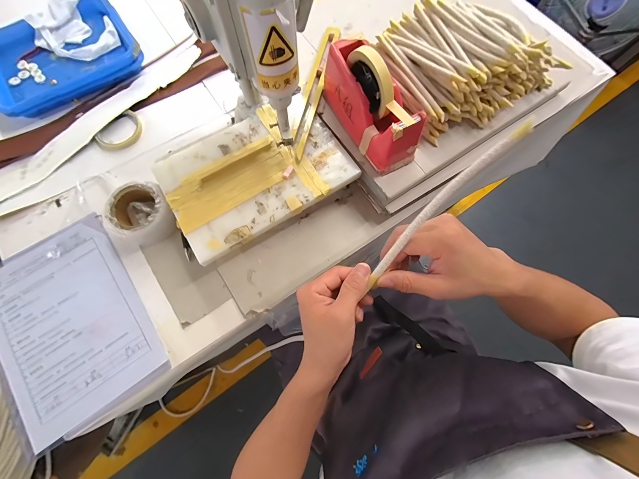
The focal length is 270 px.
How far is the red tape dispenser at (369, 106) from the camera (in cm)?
42.6
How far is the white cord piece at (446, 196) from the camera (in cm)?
25.5
